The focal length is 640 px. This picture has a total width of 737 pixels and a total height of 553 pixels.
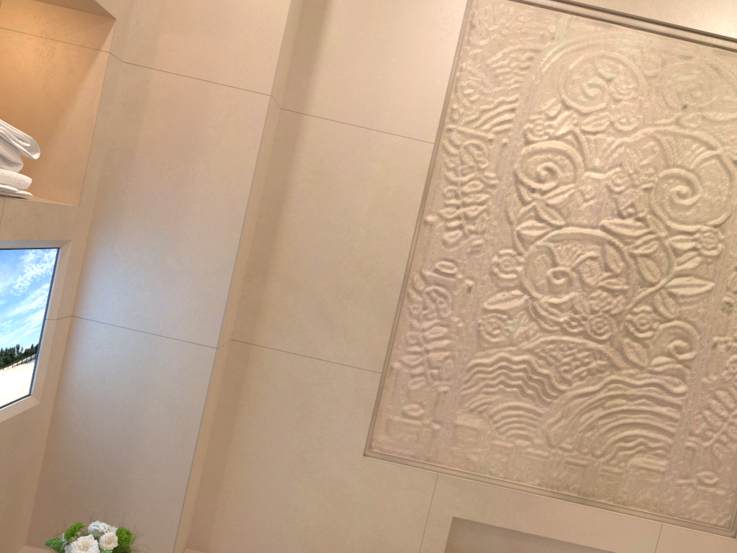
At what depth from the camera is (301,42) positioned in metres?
1.70

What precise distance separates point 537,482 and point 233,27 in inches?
57.1

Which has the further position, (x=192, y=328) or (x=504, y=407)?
(x=504, y=407)

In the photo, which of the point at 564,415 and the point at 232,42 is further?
the point at 564,415

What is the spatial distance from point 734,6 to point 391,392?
138 centimetres

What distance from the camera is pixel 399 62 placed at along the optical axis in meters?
1.71

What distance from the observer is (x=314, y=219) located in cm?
173

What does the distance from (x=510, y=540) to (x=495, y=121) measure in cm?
118

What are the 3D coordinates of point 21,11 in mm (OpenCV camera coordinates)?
(-803, -613, 1480)

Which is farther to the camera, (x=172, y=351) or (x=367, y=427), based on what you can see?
(x=367, y=427)

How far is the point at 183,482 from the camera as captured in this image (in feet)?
5.30

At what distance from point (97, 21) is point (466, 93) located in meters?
0.93

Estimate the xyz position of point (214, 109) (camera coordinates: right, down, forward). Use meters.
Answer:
(-0.38, -0.41, 1.57)

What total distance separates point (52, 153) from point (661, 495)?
72.0 inches

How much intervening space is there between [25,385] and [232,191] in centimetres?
66

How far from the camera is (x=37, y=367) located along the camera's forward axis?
4.94ft

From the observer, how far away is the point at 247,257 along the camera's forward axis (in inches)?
67.6

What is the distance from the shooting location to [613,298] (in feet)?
5.80

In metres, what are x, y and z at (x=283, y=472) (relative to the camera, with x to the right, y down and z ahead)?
(-0.24, 0.54, 1.77)

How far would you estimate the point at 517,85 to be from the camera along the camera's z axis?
68.2 inches

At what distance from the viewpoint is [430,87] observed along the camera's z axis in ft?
5.61
